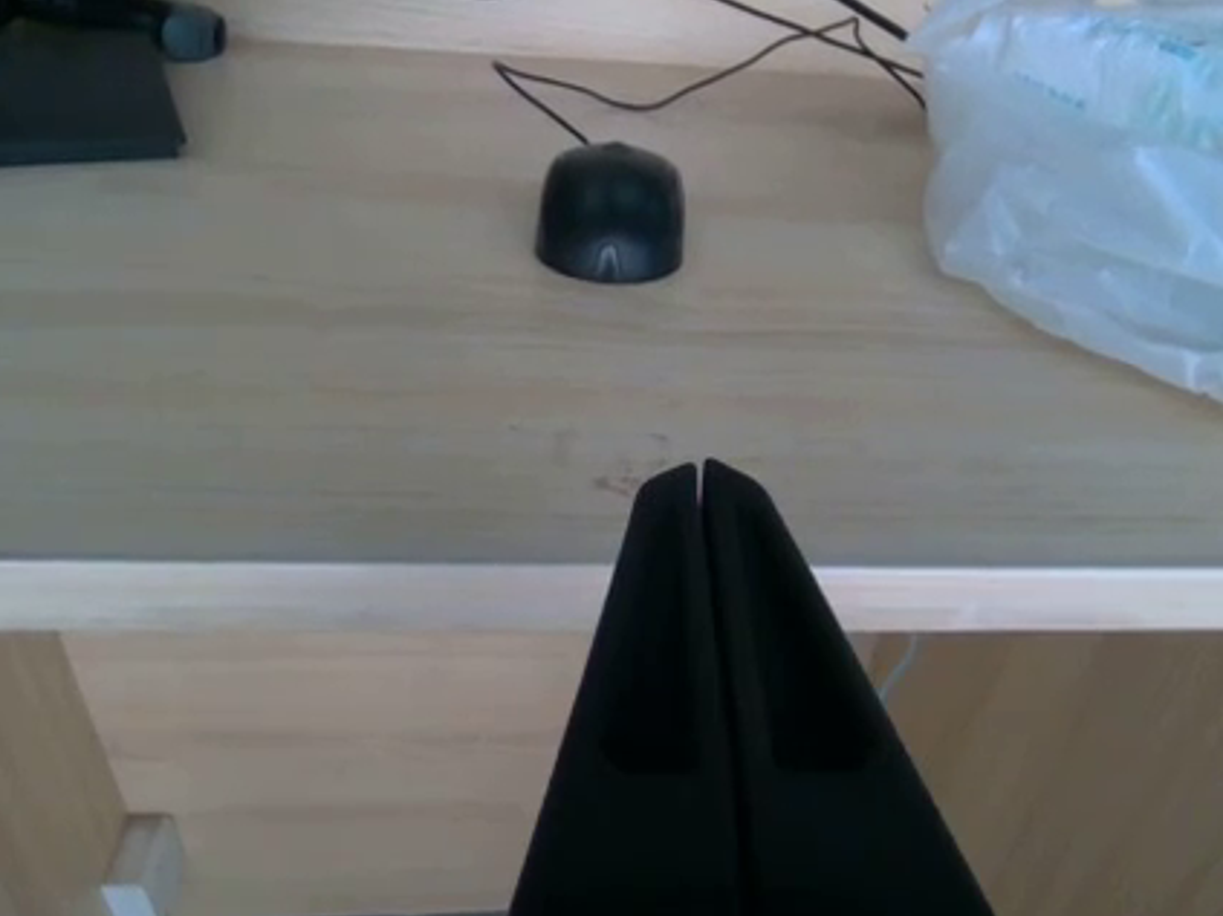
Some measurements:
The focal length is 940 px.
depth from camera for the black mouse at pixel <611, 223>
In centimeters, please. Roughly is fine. 33cm
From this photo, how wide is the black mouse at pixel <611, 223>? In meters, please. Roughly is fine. 0.05m
